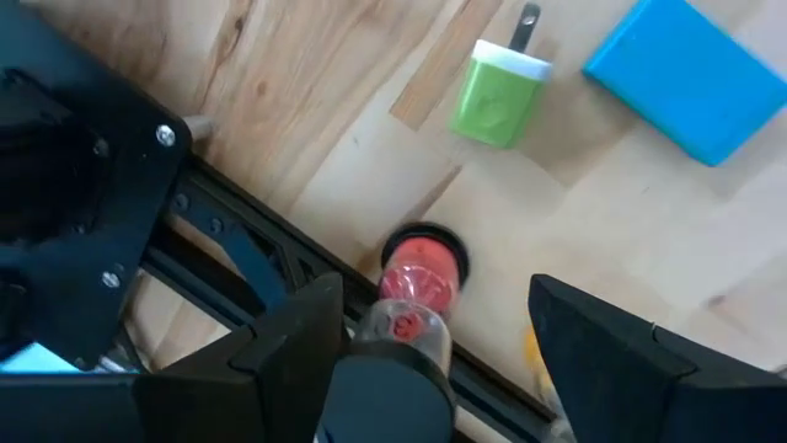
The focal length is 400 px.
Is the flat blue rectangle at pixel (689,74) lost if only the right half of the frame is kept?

no

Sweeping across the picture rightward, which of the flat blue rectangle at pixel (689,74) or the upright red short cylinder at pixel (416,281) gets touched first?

the upright red short cylinder

